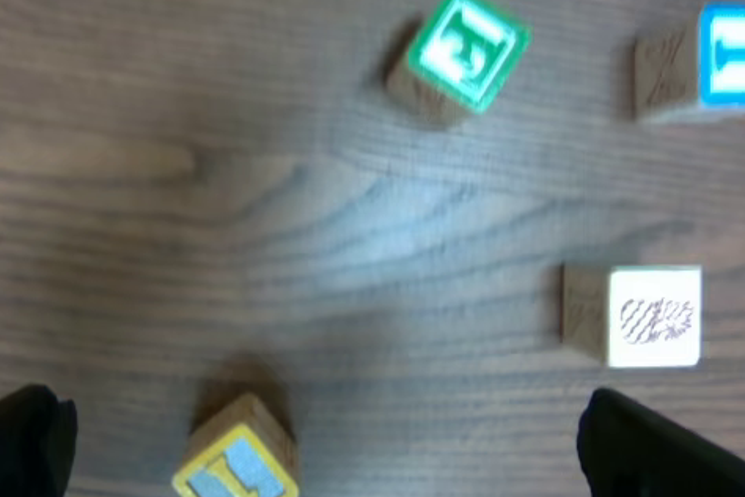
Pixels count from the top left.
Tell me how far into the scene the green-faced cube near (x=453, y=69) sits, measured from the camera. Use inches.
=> That's 6.1 in.
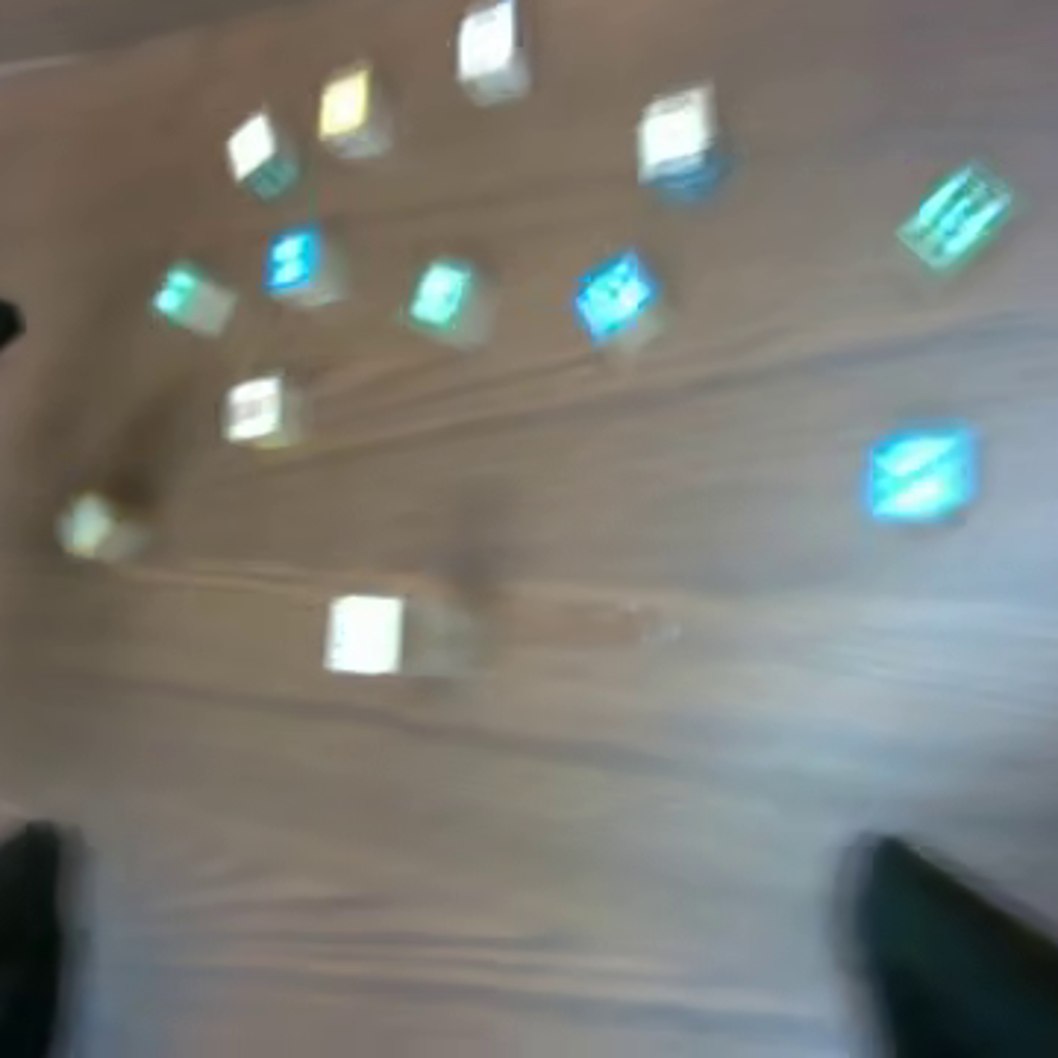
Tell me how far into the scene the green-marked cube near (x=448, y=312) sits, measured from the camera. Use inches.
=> That's 19.0 in.
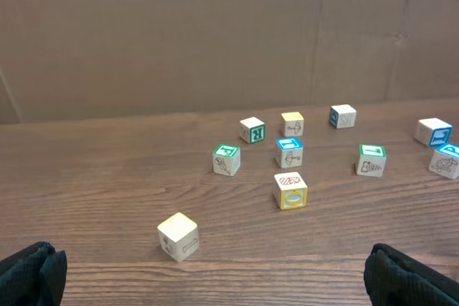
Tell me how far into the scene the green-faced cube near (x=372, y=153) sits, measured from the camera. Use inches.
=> That's 15.1 in.
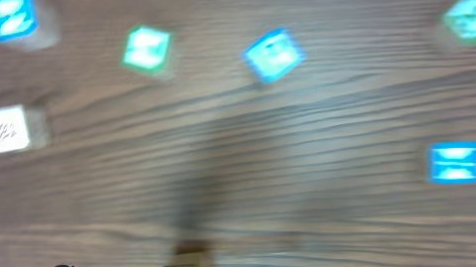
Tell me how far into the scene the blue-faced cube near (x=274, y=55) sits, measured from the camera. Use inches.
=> That's 9.1 in.
